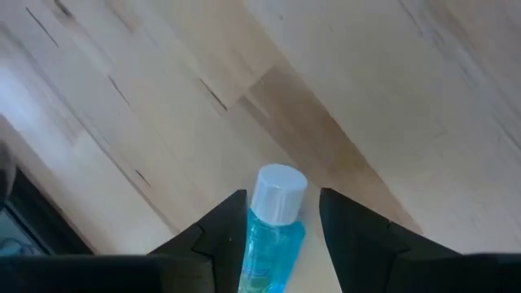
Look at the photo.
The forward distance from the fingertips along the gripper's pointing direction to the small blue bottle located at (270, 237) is 0.6 cm.
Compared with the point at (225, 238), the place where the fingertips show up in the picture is higher.
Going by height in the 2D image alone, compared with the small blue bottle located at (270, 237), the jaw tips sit higher.
